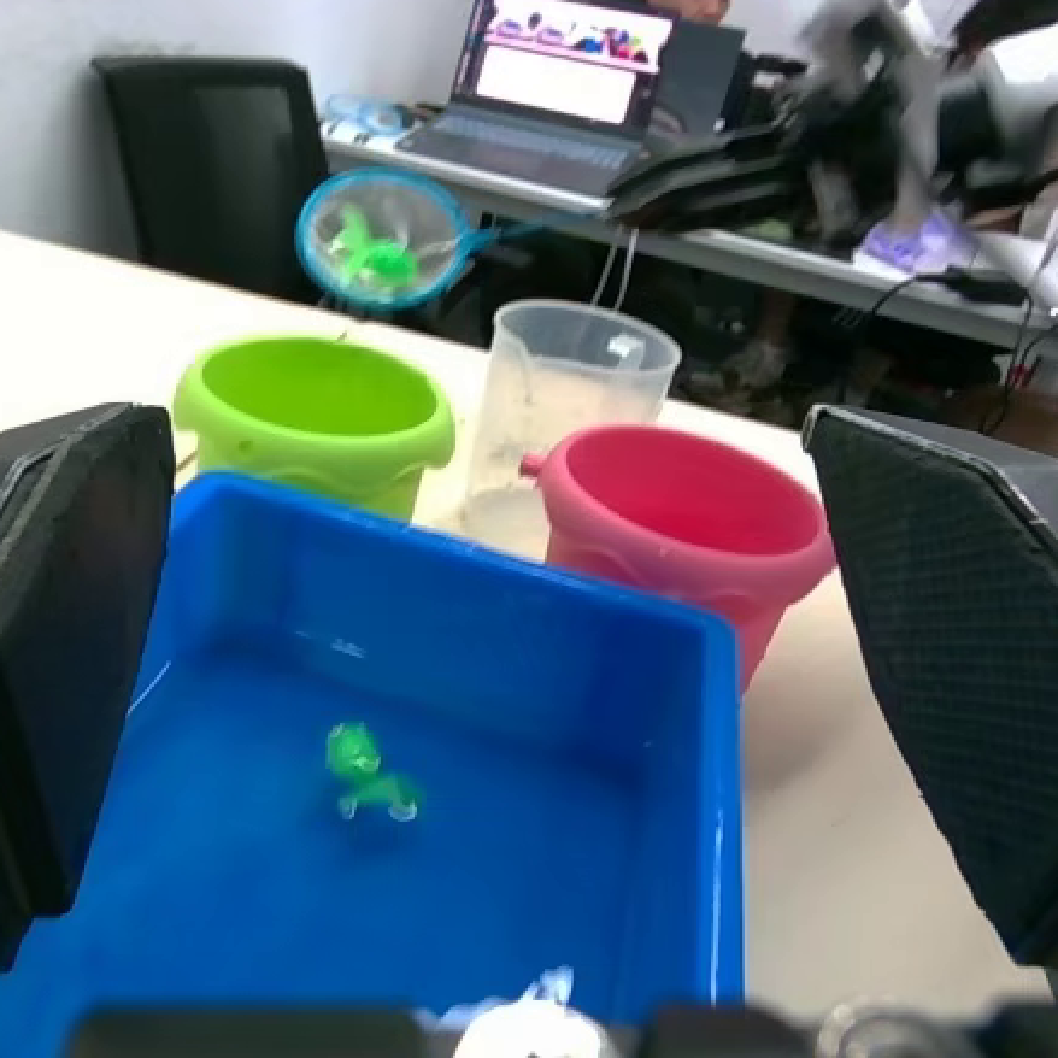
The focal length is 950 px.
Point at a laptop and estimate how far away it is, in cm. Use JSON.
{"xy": [553, 95], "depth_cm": 146.9}
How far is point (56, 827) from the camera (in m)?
0.067
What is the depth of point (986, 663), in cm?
6.9
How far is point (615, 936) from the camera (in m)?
0.262
